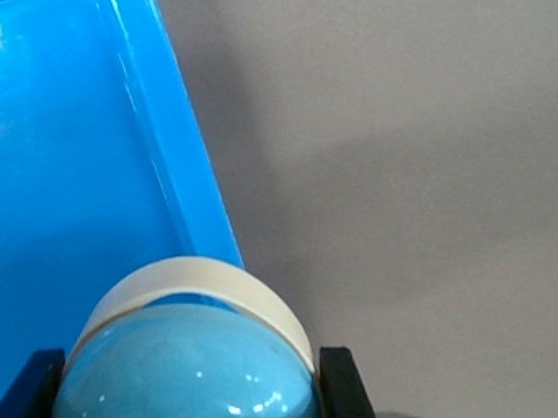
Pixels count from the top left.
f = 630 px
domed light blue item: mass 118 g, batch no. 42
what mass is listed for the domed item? 118 g
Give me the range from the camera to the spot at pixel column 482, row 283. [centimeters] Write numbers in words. twenty-six centimetres
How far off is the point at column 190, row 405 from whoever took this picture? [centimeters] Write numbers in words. thirteen centimetres
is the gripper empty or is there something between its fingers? There's a rounded light blue object between the fingers.
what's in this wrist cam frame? A glossy light blue domed object with a cream band sits between dark gripper fingers, next to a bright blue tray-like item on a plain grey surface.
